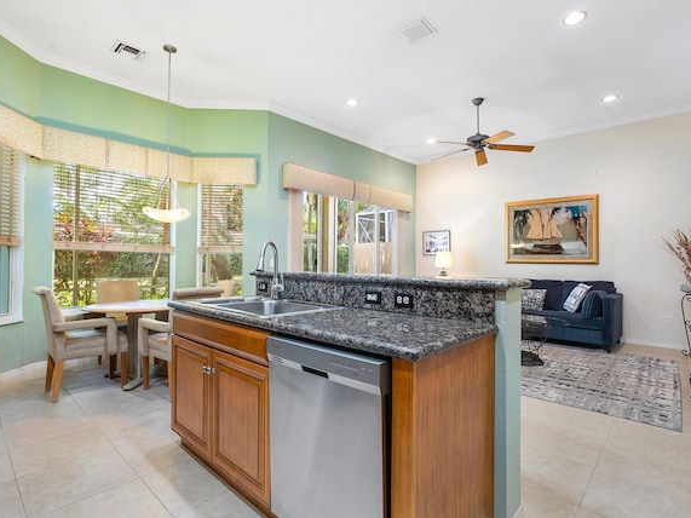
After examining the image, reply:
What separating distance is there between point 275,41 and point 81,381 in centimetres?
355

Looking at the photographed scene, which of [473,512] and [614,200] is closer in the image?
[473,512]

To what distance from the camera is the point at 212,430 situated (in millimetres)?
1857

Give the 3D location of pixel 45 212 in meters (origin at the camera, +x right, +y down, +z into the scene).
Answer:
(-2.98, -0.46, 3.75)

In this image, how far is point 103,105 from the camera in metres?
4.06

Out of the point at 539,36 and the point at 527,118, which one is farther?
the point at 527,118

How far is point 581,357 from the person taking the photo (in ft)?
13.6

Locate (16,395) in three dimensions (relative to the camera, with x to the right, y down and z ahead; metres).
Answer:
(-2.63, 1.09, 3.01)

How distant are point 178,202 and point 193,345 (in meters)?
3.09

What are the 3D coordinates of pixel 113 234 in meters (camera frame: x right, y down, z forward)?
(-2.59, -0.28, 4.18)

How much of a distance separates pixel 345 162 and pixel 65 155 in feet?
11.3

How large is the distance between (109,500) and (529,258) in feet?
18.4

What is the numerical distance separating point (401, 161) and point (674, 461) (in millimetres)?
5668

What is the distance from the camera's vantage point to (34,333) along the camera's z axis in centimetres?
369

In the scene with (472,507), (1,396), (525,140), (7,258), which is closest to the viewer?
(472,507)

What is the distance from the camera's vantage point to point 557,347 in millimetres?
4661

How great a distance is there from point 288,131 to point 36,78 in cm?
257

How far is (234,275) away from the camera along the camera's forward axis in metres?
4.67

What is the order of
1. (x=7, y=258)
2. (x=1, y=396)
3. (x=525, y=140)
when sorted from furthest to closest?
(x=525, y=140), (x=7, y=258), (x=1, y=396)

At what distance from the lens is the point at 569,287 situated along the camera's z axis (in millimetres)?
5023

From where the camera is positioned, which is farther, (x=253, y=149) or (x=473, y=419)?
(x=253, y=149)

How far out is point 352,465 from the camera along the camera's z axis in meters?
1.21

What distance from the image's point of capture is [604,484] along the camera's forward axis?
6.03 feet
